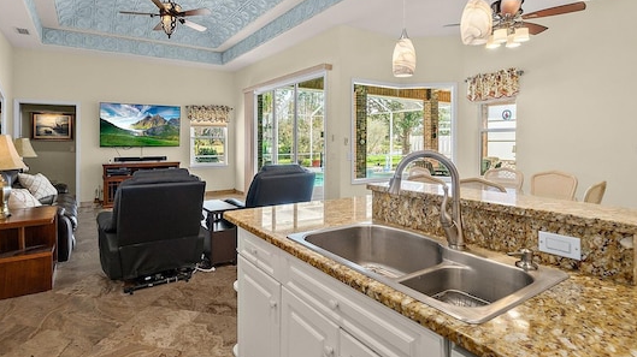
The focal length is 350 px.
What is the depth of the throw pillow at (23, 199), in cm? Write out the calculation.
Edge pixels: (8, 203), (42, 203)
Actual span ≈ 34.6 cm
Apparent span = 42 - 8 = 34 px
Distance from the camera = focal length · actual span / apparent span = 350 · 34.6 / 34 = 356.2 cm
